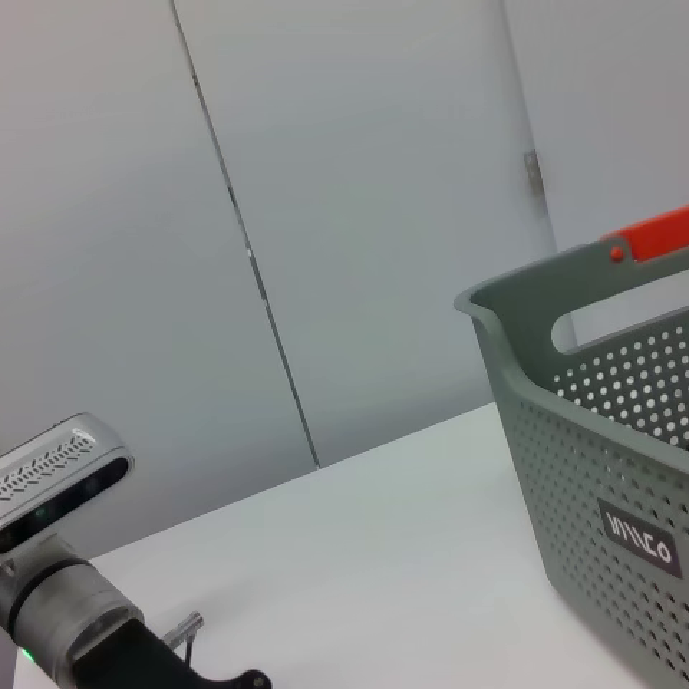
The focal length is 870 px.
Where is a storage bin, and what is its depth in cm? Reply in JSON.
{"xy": [655, 475], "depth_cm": 35.3}
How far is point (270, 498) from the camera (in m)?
0.808
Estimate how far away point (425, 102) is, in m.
0.856
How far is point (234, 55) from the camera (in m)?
0.824
